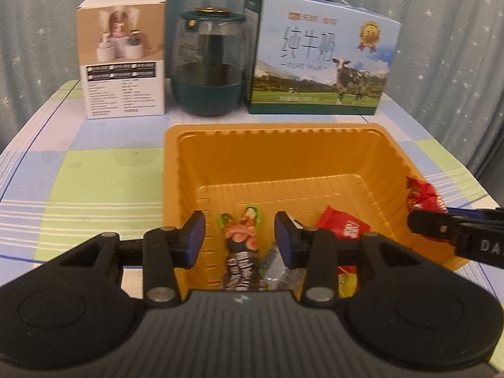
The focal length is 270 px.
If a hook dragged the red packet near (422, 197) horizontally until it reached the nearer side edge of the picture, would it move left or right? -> Right
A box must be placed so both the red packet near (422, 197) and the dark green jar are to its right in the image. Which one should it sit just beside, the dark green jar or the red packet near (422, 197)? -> The dark green jar
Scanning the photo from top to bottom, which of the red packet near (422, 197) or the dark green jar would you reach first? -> The dark green jar
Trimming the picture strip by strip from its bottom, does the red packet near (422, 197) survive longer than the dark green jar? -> No
